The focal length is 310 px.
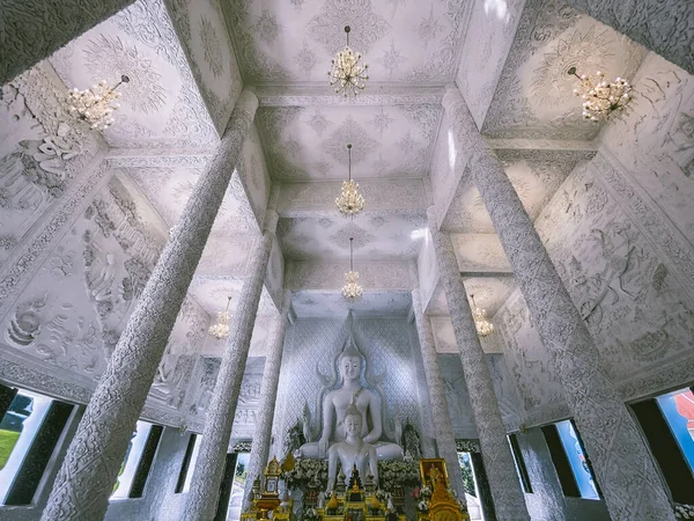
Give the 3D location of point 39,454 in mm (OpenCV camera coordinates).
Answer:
(-5459, 3444, 5516)

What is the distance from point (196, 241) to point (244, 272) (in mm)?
4707

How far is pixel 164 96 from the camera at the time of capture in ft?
17.4

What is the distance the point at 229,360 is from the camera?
5945 mm

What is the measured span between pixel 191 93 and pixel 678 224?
294 inches

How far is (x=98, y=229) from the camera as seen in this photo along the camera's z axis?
6020 mm

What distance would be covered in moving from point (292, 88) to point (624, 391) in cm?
883

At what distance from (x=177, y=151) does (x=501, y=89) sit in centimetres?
580

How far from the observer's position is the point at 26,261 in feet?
14.9

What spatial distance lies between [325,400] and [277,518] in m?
6.80

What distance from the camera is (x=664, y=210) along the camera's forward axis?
462cm

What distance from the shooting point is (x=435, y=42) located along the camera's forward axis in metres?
6.41

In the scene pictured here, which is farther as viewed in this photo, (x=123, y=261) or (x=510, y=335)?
(x=510, y=335)

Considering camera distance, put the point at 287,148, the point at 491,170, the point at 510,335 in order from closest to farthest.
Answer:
1. the point at 491,170
2. the point at 287,148
3. the point at 510,335

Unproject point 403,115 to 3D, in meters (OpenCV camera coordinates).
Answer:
(1.40, -3.62, 7.74)

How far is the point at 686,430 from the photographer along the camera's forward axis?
15.7 ft

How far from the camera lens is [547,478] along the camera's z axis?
8469 mm

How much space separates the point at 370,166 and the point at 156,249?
6.18 metres

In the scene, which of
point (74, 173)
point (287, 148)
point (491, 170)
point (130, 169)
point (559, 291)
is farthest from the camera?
point (287, 148)

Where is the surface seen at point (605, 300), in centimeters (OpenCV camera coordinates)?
(486, 75, 583)

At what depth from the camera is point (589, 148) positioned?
580 centimetres

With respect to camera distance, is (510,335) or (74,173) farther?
(510,335)

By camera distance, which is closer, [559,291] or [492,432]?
[559,291]
